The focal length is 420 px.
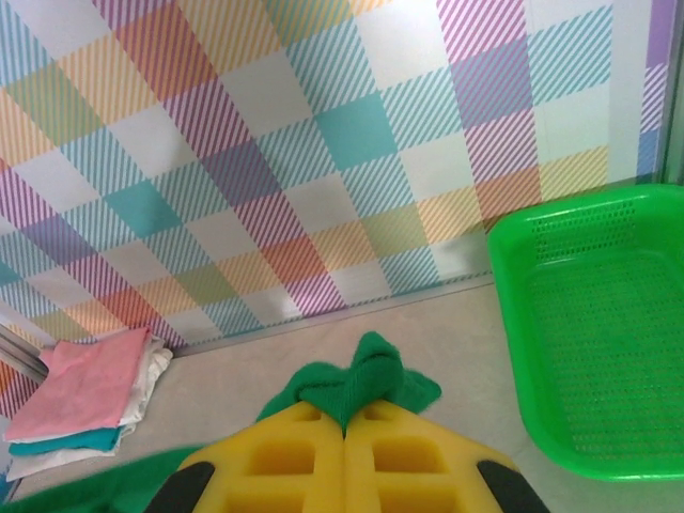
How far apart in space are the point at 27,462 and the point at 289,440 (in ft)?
3.102

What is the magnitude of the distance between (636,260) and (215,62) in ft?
2.069

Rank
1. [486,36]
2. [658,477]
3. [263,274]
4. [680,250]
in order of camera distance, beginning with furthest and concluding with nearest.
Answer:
1. [263,274]
2. [680,250]
3. [486,36]
4. [658,477]

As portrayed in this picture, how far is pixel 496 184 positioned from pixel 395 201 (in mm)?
144

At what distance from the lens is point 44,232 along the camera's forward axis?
67.8cm

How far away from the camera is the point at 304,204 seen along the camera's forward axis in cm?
63.0

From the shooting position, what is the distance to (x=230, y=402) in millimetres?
698

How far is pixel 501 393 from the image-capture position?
541 millimetres

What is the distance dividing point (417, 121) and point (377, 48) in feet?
0.341

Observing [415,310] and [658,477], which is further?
[415,310]

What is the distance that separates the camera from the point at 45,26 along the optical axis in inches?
18.65

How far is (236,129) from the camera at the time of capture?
552 millimetres

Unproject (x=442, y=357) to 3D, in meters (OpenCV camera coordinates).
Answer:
(0.155, 0.145, 0.612)

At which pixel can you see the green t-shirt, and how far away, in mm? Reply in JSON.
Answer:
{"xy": [358, 383], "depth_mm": 82}

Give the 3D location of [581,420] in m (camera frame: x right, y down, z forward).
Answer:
(0.284, 0.189, 0.483)

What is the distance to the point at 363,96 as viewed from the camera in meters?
0.519

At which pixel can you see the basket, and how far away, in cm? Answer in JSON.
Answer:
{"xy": [593, 322], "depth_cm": 55.8}

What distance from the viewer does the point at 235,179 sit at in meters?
0.602
